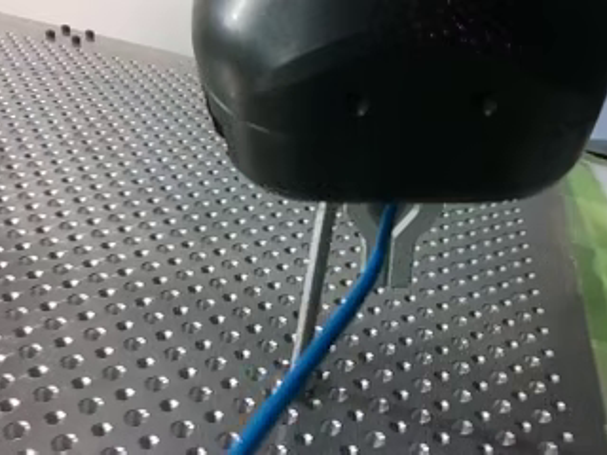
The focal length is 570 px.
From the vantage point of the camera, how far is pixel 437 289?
35.4 centimetres

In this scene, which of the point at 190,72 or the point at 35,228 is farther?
the point at 190,72

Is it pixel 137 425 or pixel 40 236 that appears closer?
pixel 137 425

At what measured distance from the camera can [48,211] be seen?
0.370 metres

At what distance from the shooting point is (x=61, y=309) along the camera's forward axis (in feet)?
0.969

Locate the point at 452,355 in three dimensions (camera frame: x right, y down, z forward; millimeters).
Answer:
(80, 69, 304)

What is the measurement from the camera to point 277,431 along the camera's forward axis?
0.248 m

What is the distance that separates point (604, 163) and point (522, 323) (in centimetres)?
35.1

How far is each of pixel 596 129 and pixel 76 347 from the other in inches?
23.35

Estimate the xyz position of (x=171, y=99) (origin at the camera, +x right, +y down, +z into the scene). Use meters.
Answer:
(-0.125, -0.122, 0.565)

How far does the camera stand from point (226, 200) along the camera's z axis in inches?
16.32

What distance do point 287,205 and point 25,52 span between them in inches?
14.50

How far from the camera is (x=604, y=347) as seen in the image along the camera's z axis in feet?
1.074

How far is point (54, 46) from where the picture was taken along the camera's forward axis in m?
0.643

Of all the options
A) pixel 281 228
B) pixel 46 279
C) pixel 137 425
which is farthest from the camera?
pixel 281 228

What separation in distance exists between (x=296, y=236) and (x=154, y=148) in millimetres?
153

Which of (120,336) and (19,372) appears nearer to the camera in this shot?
(19,372)

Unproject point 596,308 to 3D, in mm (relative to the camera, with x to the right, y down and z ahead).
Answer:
(190, 52, 363)

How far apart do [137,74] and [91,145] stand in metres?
0.176

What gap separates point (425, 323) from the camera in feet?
1.064

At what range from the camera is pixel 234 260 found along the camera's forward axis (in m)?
0.352

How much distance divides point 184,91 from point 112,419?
1.337ft

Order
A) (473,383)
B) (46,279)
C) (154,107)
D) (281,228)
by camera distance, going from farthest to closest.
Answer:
(154,107)
(281,228)
(46,279)
(473,383)
